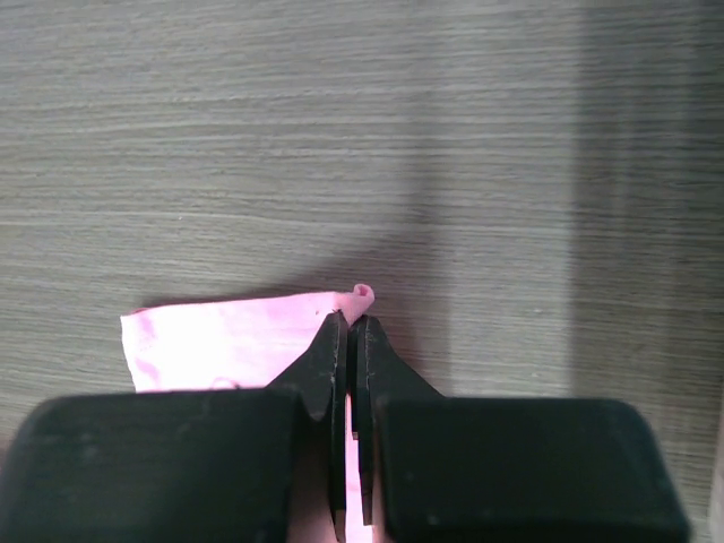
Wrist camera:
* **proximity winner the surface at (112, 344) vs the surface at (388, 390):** the surface at (388, 390)
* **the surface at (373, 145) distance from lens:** 0.196m
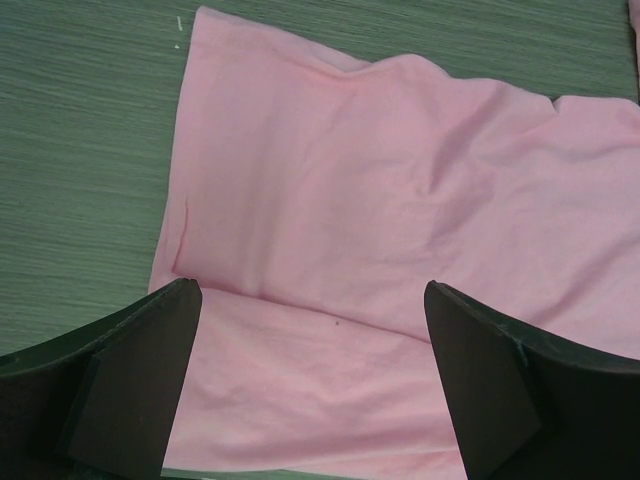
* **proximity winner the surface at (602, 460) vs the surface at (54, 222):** the surface at (602, 460)
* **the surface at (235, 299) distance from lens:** 0.283m
